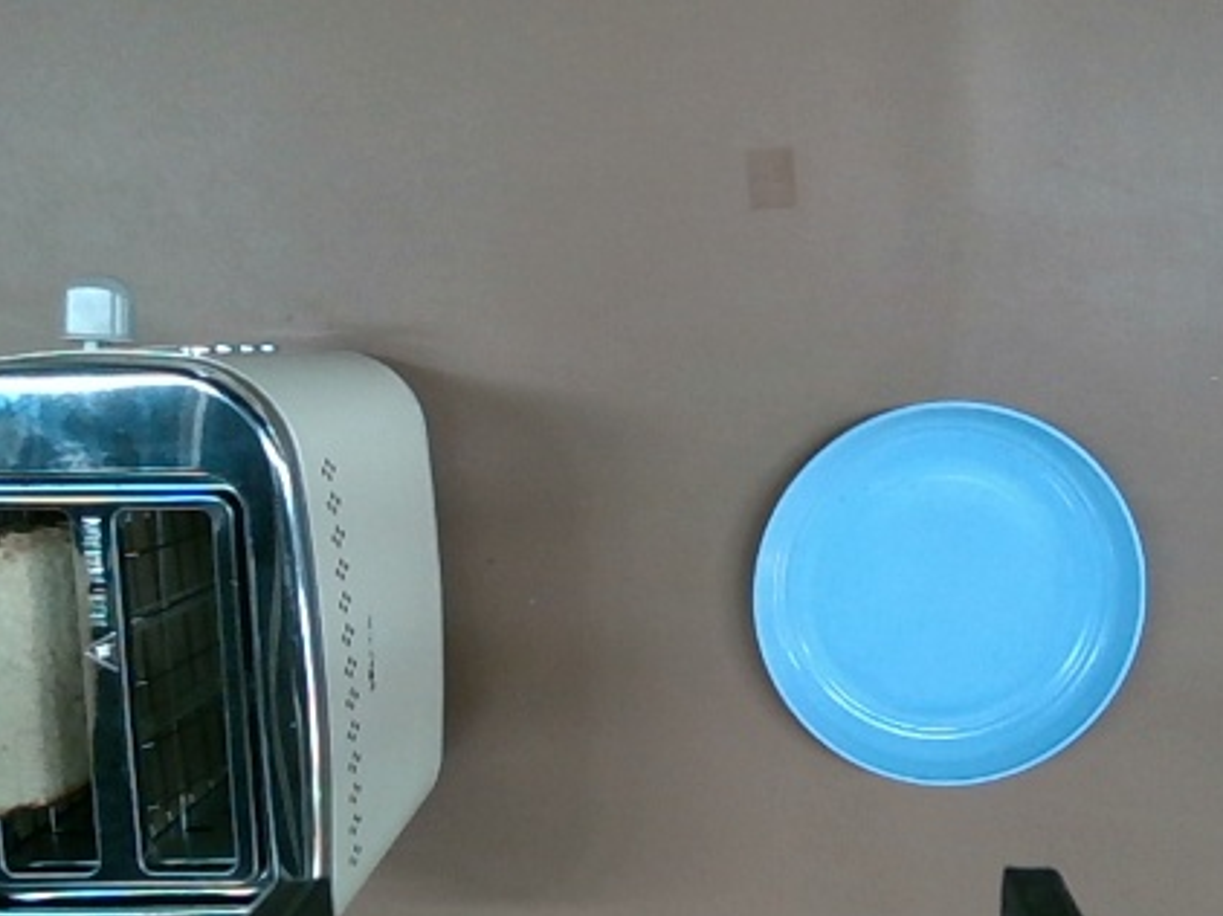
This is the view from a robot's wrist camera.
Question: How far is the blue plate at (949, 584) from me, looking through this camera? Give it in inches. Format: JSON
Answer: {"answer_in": 22.9}

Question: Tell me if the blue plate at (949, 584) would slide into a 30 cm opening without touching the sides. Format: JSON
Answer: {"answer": true}

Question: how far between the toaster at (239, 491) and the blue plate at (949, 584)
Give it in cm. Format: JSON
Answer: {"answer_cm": 34.2}

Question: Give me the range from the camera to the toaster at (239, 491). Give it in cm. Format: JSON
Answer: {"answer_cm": 39.9}

